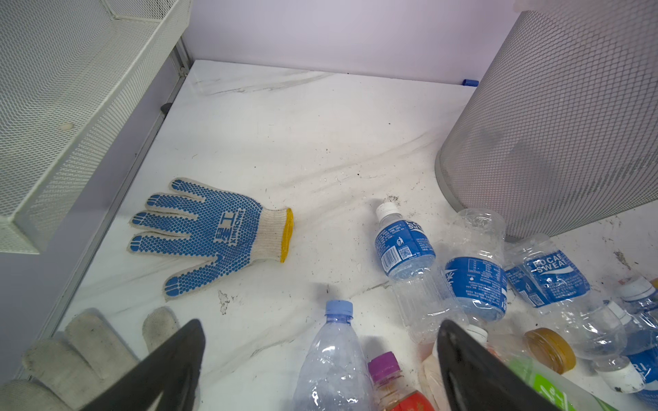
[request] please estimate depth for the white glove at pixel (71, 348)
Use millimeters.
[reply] 247
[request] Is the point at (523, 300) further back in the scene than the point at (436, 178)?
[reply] no
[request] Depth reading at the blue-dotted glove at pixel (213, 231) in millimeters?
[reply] 323
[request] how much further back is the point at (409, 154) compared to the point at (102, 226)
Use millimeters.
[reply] 97
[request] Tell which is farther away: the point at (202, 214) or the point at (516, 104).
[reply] point at (202, 214)
